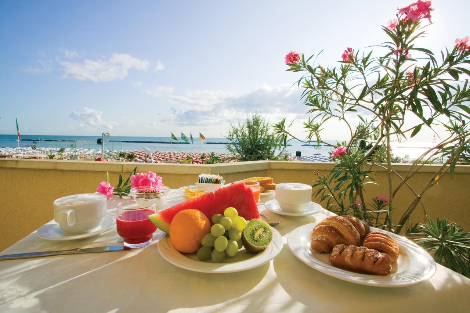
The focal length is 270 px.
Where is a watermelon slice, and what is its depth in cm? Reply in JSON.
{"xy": [212, 205], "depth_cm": 54.2}
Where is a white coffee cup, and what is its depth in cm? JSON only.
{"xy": [80, 212], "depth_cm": 53.0}
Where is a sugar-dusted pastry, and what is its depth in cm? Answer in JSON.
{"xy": [361, 259], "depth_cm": 40.9}
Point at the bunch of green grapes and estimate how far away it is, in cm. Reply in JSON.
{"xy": [223, 237], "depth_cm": 43.3}
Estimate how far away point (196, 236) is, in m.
0.446
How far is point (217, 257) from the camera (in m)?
0.427
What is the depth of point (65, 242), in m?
0.533
